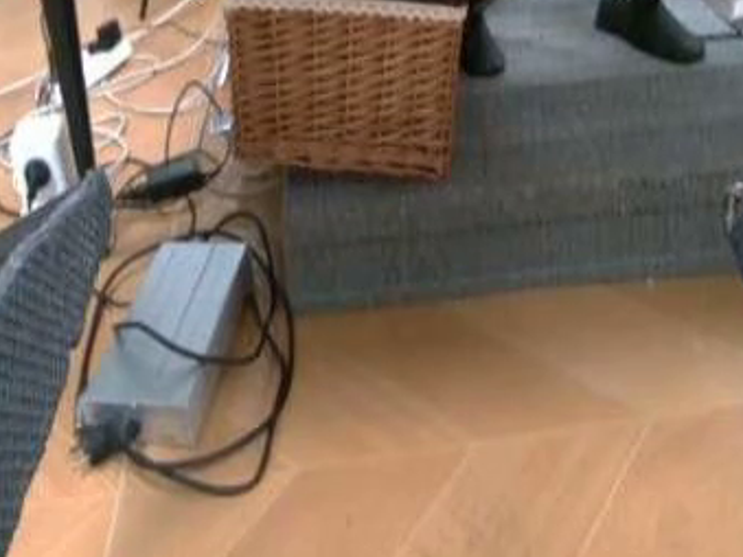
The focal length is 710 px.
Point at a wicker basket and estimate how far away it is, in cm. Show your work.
Pixel: (343, 82)
Edges: (232, 74), (455, 93)
Apparent size = sqrt((455 - 232)^2 + (93 - 74)^2) = 224 px
Physical size: about 29.1 cm
Depth = focal length * physical size / apparent size = 710 * 29.1 / 224 = 92.2 cm
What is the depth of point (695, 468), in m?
0.752
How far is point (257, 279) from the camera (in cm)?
103.5
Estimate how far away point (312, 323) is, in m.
0.965
